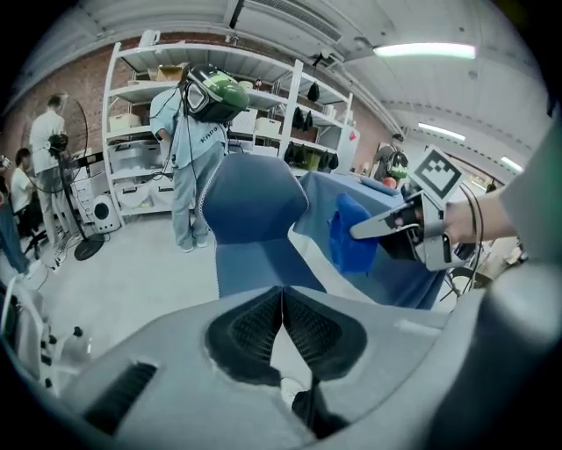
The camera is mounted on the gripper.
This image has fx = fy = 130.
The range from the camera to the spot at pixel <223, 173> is 17.9 inches.
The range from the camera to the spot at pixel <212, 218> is 18.8 inches.
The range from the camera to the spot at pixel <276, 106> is 55.7 inches.
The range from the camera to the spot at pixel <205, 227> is 40.3 inches.
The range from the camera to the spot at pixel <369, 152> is 122.0 inches.
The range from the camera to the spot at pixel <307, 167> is 80.7 inches.
